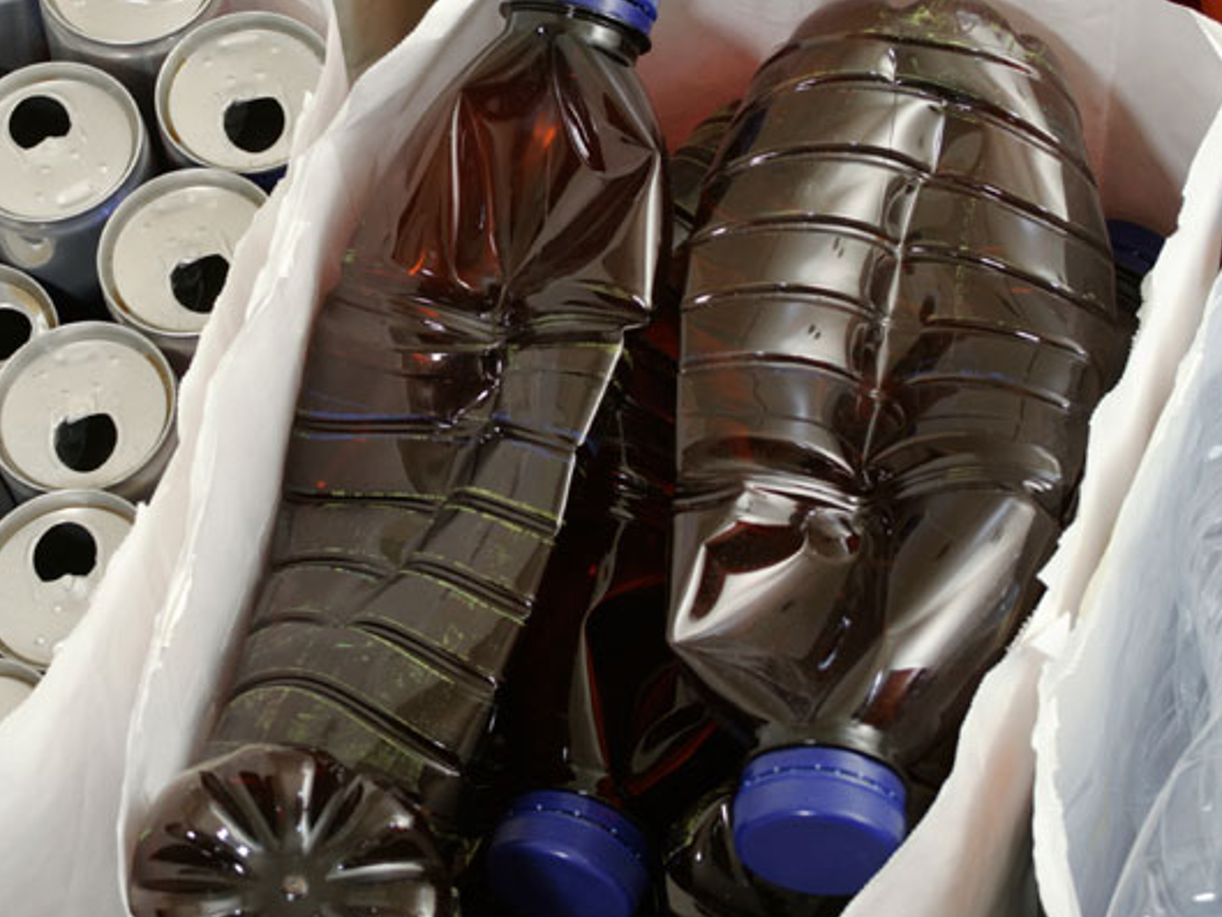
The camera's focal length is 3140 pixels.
the blue bottle cap at (818, 818) how wide
In cm, please. Round it. Tell me briefly. 4cm or so.
How far is the clear plastic bottle at (878, 407) from where the picture was taken in cm? Round it. Tell me briefly. Looks like 79cm.
How far do you reckon the blue bottle cap at (818, 818) is from the aluminum can at (54, 169) in cm? Round it. Tell me briefly. My estimate is 30cm.
